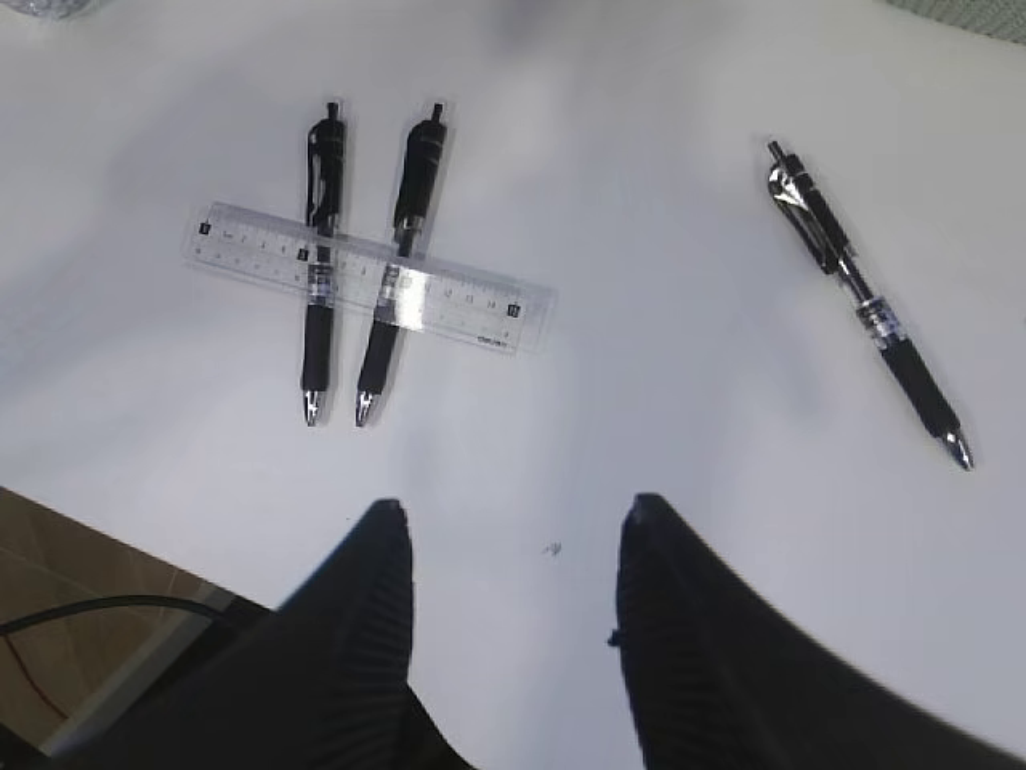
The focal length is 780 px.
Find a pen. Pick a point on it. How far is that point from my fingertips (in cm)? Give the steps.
Where the fingertips would meet: at (508, 519), depth ≈ 12.1 cm
Pen: at (792, 188), depth ≈ 31.6 cm
Ahead = object depth - fingertip depth = 31.6 - 12.1 = 19.5 cm
Right of the fingertips ≈ 11.2 cm
Down from the fingertips ≈ -9.2 cm
Straight-line distance = √(ahead² + right² + down²) = √(19.5² + 11.2² + (-9.2)²) = 24.3 cm
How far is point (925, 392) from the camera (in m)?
0.299
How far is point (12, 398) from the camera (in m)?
0.392
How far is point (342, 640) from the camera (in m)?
0.079
